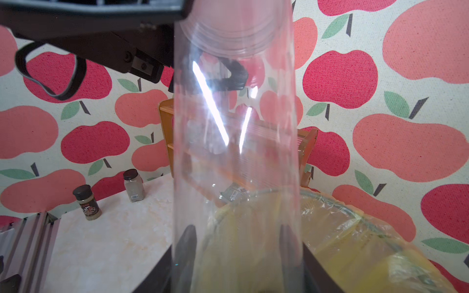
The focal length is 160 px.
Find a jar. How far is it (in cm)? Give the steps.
Position in the image: (132, 179)
Edges: (129, 169), (139, 200)
Size in the image = √((139 - 129)² + (200 - 169)²) = 33 px
Actual size ≈ 11.2 cm
Depth = focal length × actual size / size in the image = 160 × 11.2 / 33 = 54.3 cm
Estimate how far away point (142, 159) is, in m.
0.701
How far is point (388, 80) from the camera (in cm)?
37.2
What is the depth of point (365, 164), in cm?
44.5
